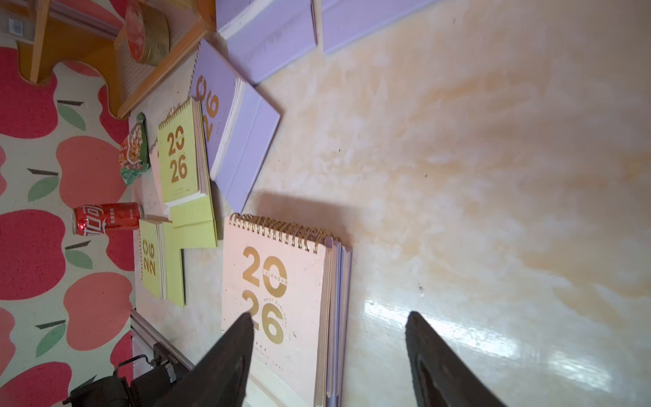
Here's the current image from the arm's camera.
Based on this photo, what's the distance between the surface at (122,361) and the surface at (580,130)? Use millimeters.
1038
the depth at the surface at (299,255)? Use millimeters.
192
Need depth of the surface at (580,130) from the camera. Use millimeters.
126
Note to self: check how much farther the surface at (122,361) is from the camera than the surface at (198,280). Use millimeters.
261
